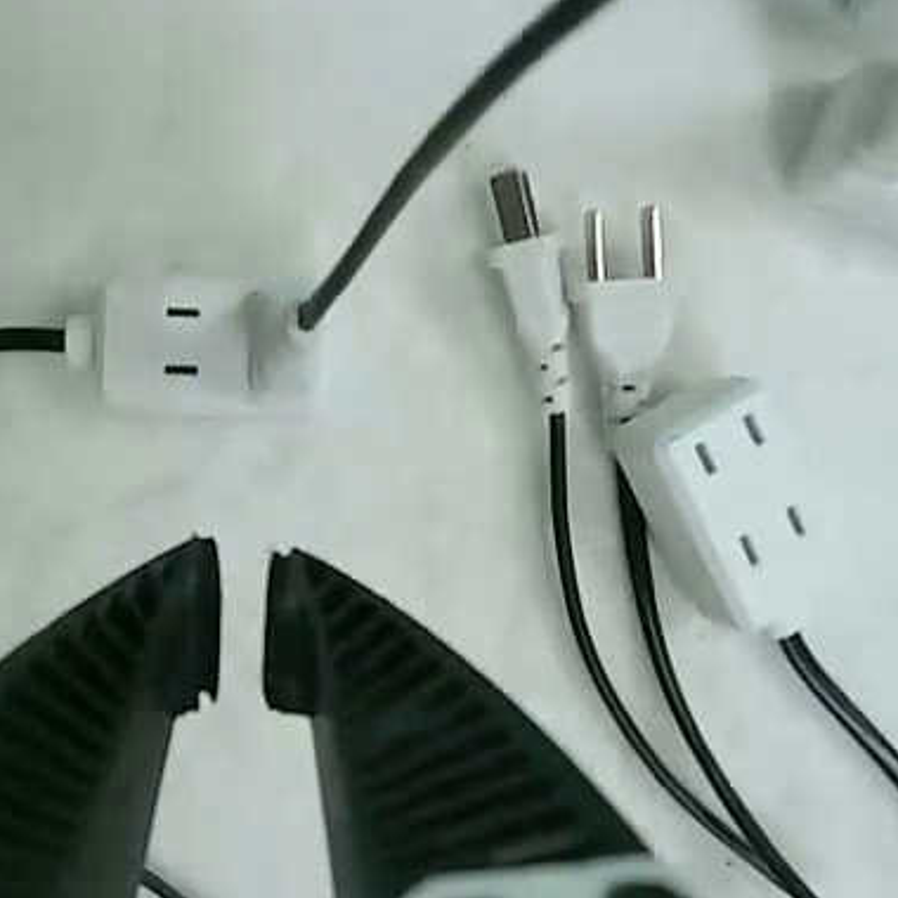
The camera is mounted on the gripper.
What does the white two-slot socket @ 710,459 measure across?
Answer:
Approximately 1.3 in.
